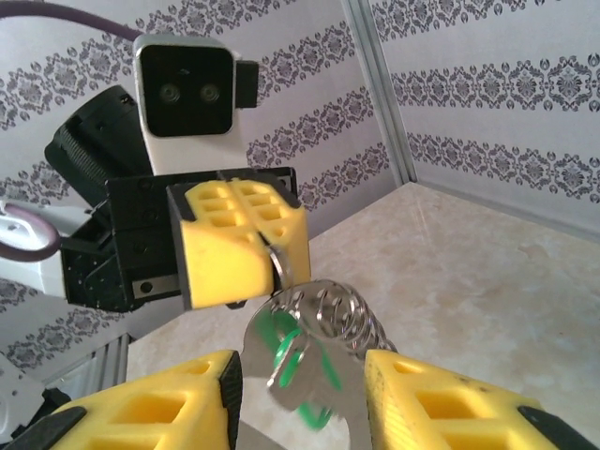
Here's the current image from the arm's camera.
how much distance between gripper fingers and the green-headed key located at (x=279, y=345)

1.3 in

